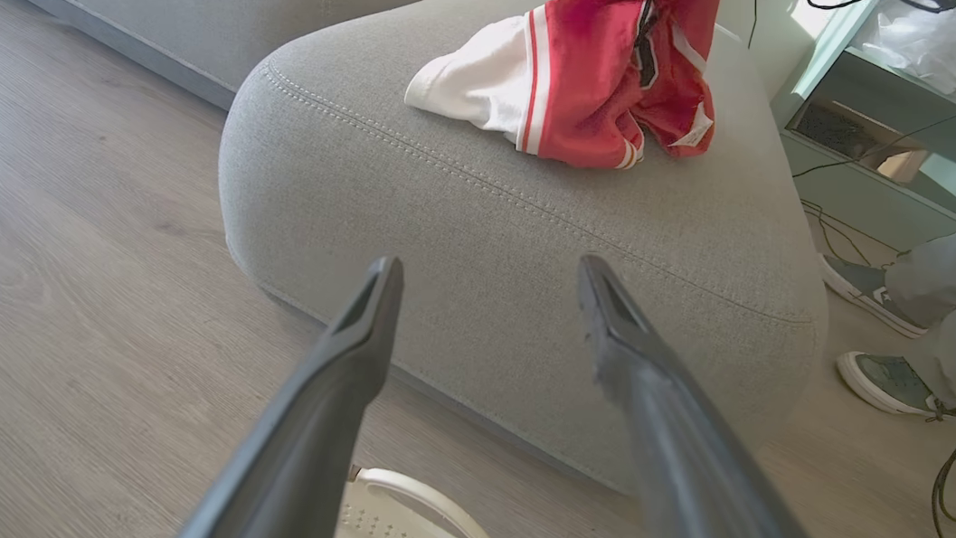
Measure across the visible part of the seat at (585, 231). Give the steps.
Real size ≈ 52.1 cm
Edges: (298, 310), (790, 175)
Size in pixels = √((790 - 298)² + (310 - 175)²) = 510 px
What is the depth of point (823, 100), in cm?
121.8
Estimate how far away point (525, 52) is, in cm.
33.4
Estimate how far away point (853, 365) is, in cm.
76.4
